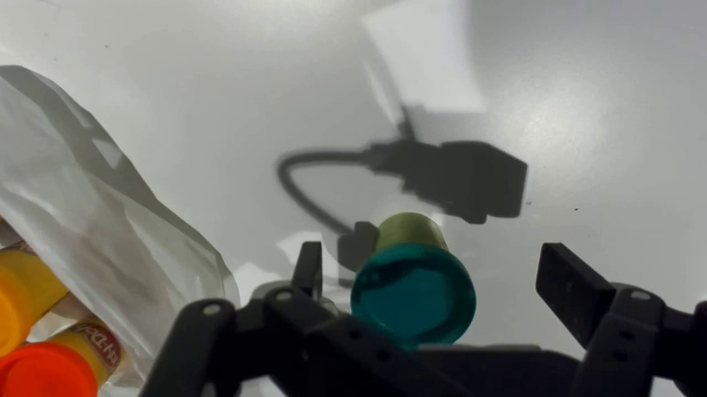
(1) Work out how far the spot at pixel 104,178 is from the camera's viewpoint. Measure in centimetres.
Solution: around 20.2 centimetres
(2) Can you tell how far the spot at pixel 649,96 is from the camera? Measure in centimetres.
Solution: around 18.1 centimetres
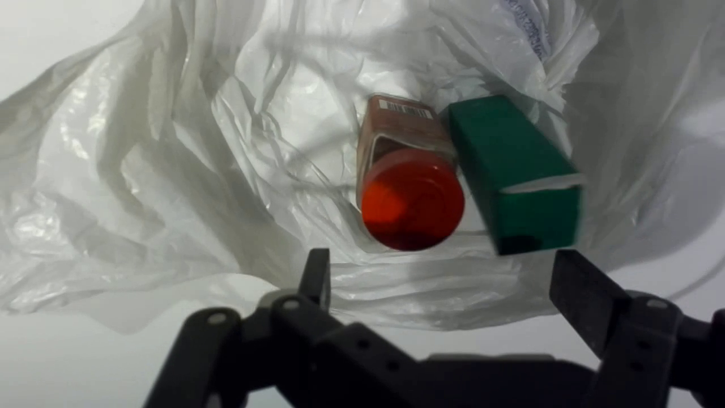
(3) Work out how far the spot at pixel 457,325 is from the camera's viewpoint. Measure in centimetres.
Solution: around 28.3 centimetres
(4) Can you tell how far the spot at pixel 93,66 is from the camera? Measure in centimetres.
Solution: around 16.0 centimetres
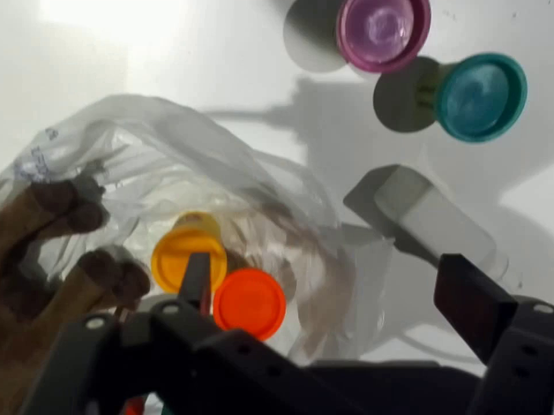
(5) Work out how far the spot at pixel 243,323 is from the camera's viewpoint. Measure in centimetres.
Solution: around 29.6 centimetres
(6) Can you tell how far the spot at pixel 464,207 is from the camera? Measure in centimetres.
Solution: around 34.6 centimetres
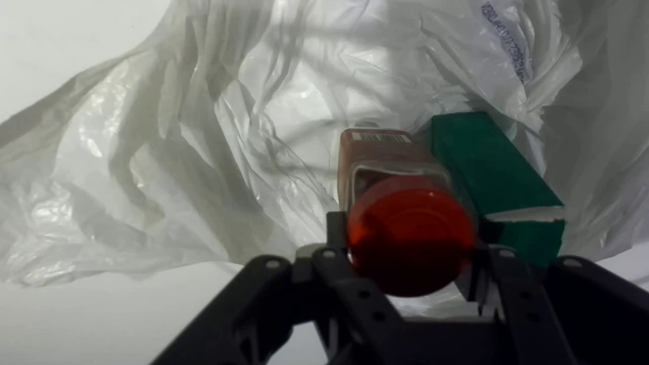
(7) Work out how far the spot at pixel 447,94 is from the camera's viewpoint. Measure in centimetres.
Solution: around 23.8 centimetres
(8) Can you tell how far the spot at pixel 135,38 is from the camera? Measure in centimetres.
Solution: around 23.9 centimetres
